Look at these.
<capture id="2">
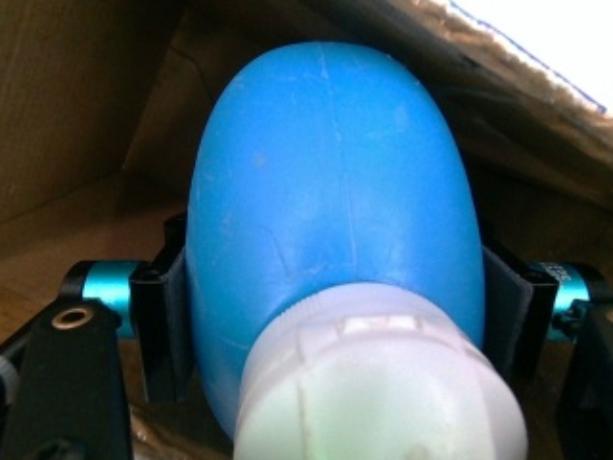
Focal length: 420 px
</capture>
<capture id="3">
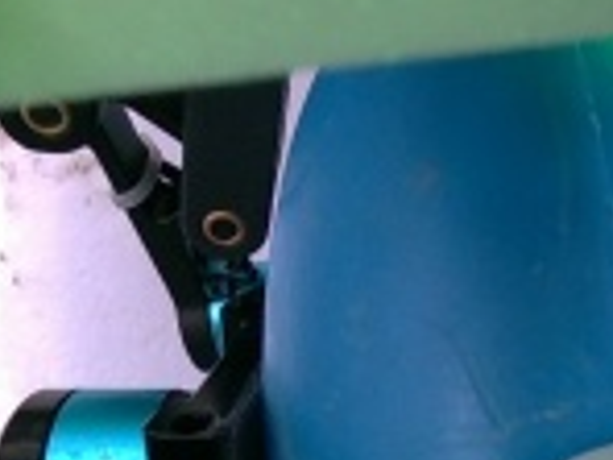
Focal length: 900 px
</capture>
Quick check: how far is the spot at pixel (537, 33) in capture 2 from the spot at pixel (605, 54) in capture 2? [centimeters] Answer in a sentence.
The distance separating the spot at pixel (537, 33) in capture 2 and the spot at pixel (605, 54) in capture 2 is roughly 3.9 cm.
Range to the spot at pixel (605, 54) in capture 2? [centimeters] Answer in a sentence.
Seen from the camera, the spot at pixel (605, 54) in capture 2 lies at a depth of 22.1 cm.
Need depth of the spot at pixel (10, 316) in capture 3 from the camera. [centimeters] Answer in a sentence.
Along the camera's viewing axis, the spot at pixel (10, 316) in capture 3 is 30.0 cm out.
